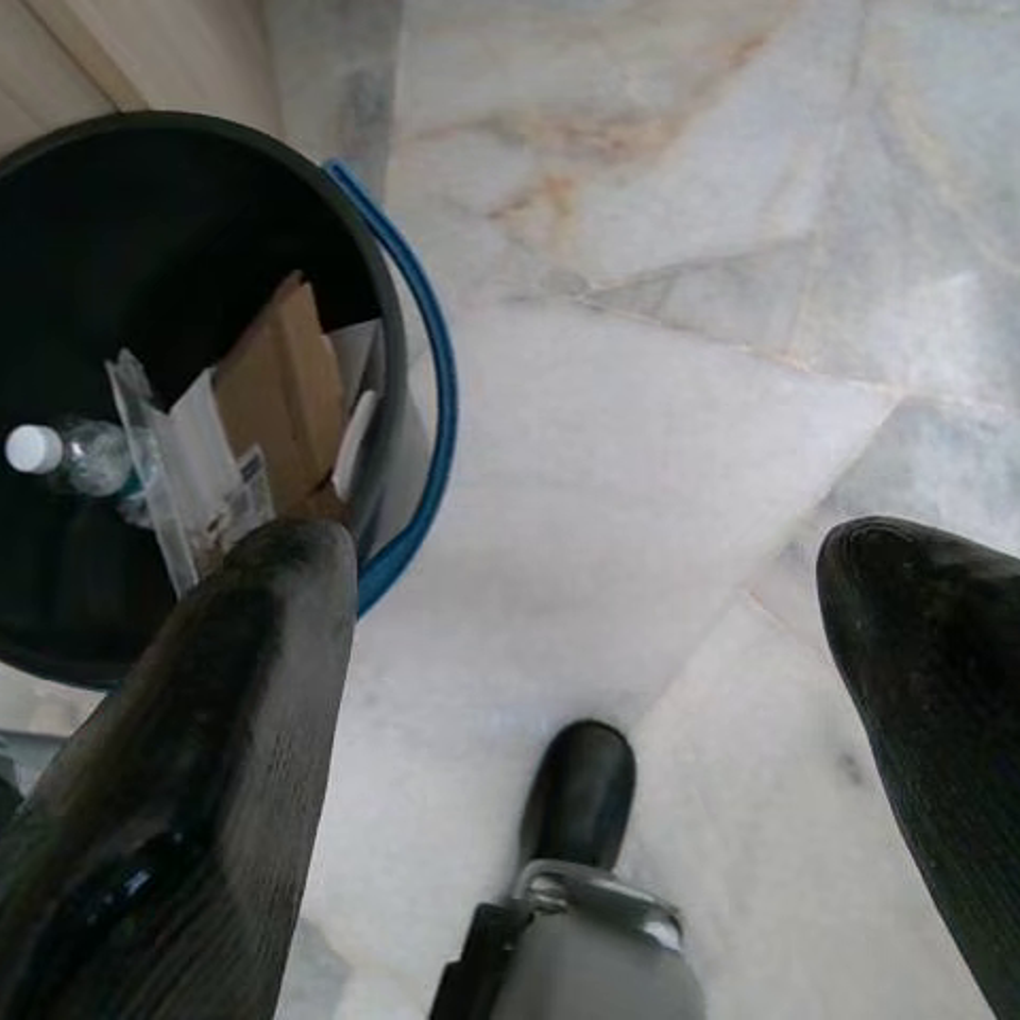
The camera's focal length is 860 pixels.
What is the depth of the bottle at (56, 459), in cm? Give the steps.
Physical span ≈ 7.8 cm
Edge pixels: (7, 459), (130, 459)
Span in pixels = 130 - 7 = 123 px
Distance from the camera = focal length · physical span / span in pixels = 860 · 7.8 / 123 = 54.5 cm
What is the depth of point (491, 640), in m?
0.645
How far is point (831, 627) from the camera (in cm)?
10.0
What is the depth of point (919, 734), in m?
0.079
